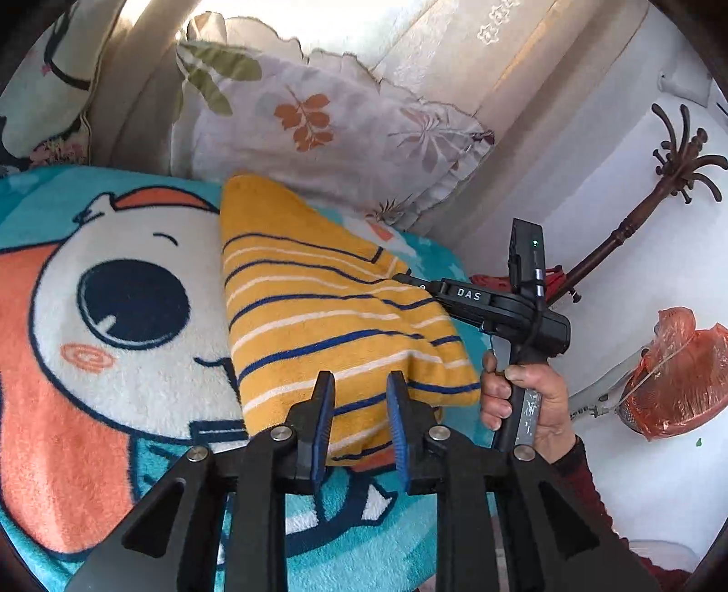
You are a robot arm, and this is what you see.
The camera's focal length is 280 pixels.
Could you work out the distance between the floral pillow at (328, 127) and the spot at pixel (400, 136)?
Close to 10.4cm.

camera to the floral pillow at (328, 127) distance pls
29.4cm from the camera.

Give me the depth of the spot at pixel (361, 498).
It's about 19.0cm away.

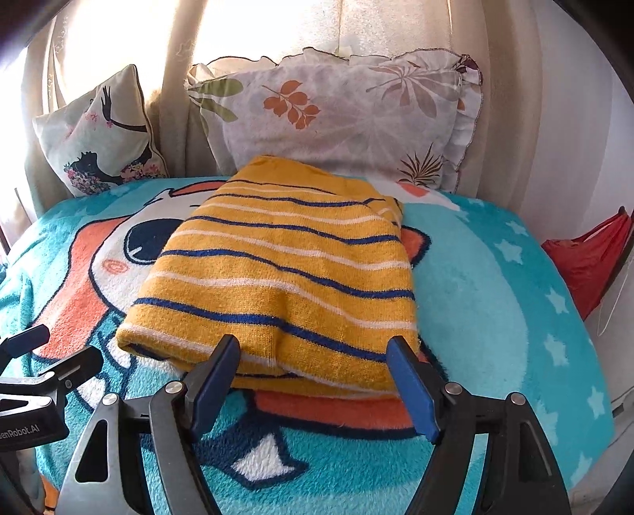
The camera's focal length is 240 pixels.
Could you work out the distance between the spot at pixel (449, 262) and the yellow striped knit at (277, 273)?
Close to 19.8cm.

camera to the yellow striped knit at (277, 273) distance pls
14.1cm from the camera.

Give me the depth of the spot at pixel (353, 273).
It's about 15.7cm away.

